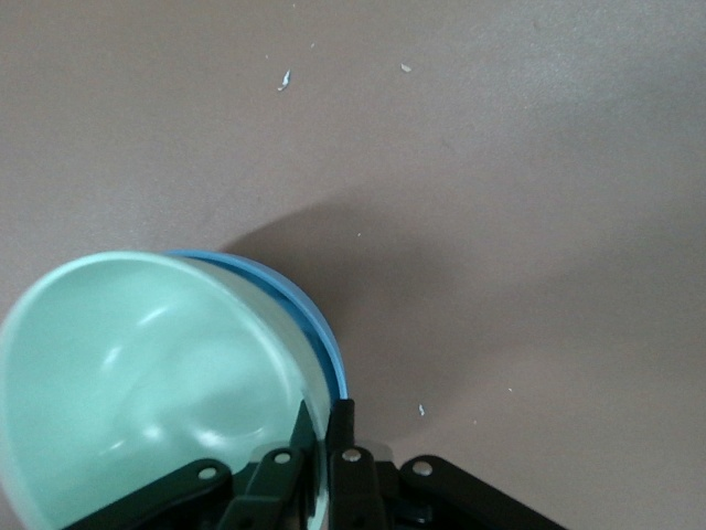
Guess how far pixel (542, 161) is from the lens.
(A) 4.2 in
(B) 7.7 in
(B)
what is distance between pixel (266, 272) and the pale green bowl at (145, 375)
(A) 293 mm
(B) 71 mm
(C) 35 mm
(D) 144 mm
(B)
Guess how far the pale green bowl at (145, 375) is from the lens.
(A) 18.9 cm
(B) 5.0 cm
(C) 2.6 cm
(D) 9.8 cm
(A)
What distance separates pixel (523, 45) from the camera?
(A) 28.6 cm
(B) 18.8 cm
(B)
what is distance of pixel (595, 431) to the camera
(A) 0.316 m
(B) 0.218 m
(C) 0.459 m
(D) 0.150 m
(B)
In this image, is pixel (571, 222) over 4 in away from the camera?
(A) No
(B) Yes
(B)
